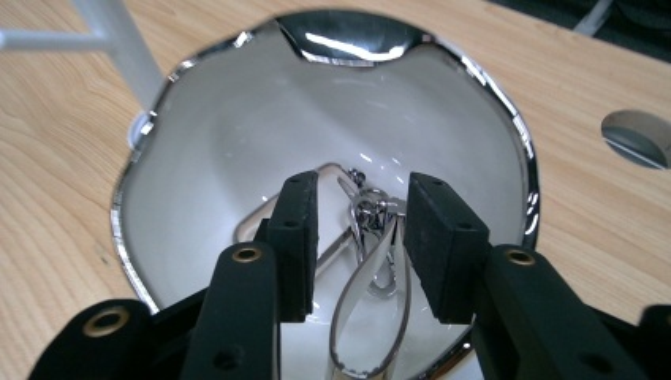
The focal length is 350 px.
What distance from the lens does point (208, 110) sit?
13.5 centimetres

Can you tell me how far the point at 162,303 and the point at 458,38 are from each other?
0.926 feet

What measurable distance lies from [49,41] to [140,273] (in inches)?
4.01

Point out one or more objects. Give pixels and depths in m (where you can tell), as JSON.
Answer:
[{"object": "shiny bowl", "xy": [197, 159], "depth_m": 0.145}, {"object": "metal strip", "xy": [360, 317]}]

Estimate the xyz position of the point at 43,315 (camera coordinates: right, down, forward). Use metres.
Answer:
(-0.152, 0.066, 0.178)

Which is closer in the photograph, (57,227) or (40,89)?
(57,227)

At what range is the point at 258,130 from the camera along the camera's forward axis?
6.19 inches

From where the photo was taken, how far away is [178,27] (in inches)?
12.03

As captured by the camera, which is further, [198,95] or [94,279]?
[94,279]

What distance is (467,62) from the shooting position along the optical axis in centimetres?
10.3

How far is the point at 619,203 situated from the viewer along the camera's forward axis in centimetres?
19.8

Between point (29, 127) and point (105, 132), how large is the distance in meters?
0.060

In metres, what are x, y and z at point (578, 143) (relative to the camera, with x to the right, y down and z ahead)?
(0.158, -0.030, 0.222)

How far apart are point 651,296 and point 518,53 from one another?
19.0cm

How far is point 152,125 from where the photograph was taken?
0.395 feet

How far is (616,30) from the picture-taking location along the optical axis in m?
1.274

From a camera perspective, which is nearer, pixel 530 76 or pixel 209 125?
pixel 209 125

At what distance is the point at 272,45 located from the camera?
119 mm
